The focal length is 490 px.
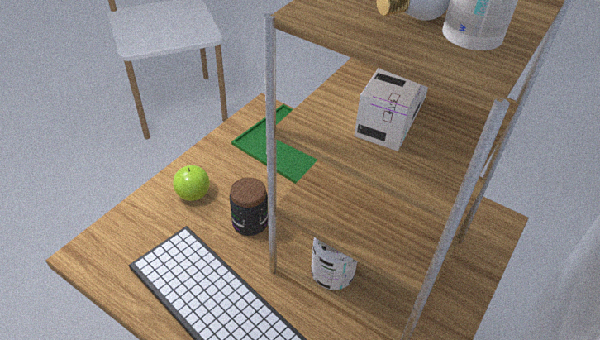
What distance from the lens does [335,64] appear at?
2.804 m

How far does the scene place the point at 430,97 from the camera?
726 mm

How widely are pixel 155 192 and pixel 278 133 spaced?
0.479 meters

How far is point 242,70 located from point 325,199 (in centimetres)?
205.7

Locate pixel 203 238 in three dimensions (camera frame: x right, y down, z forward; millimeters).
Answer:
(-189, 134, 960)

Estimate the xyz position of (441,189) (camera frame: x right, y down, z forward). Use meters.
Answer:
(0.174, 0.023, 0.596)

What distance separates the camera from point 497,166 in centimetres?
226.0

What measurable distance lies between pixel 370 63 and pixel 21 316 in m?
1.671

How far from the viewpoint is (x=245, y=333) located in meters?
0.808

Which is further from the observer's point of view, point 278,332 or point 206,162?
point 206,162

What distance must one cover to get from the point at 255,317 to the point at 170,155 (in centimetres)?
154.1

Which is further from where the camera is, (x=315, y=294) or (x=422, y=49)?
(x=315, y=294)

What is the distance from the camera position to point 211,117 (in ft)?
8.002

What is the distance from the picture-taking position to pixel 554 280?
1.065m

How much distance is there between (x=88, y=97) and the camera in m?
2.522

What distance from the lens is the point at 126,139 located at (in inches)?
90.93

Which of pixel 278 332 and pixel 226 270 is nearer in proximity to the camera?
pixel 278 332

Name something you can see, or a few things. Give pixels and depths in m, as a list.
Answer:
- keyboard (220,306): 0.844 m
- jar (249,206): 0.901 m
- box (388,109): 0.604 m
